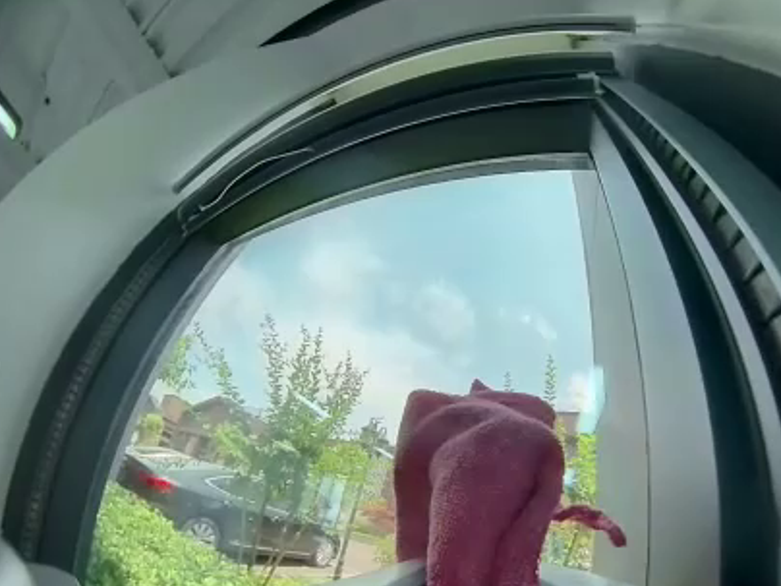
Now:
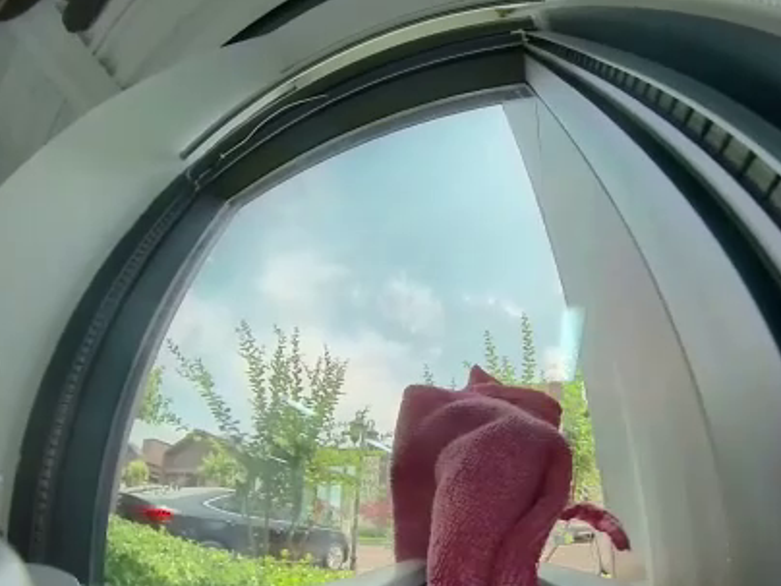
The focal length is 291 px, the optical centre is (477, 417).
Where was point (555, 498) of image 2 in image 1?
on the gripper
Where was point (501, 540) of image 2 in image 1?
on the gripper
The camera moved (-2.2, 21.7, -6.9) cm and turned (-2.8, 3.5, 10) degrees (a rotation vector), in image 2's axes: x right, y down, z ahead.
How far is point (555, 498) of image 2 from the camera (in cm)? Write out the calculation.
In image 1: it moves with the camera, so can't triangulate
Depth: about 8.7 cm
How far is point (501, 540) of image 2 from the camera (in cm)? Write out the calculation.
In image 1: it moves with the camera, so can't triangulate
Depth: about 8.0 cm
